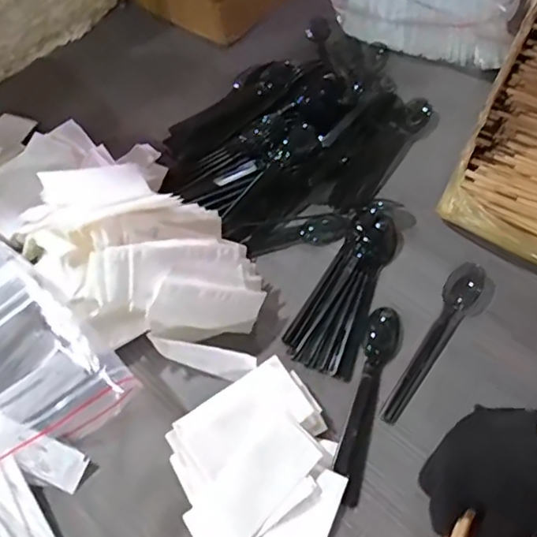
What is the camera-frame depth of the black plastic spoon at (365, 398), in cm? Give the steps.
Opposite edges: (391, 308), (342, 504)
Real size across the view ≈ 17.4 cm
Apparent size = √((391 - 342)² + (504 - 308)²) = 202 px
Focal length ≈ 560 px
Distance = focal length · real size / apparent size = 560 · 17.4 / 202 = 48.2 cm
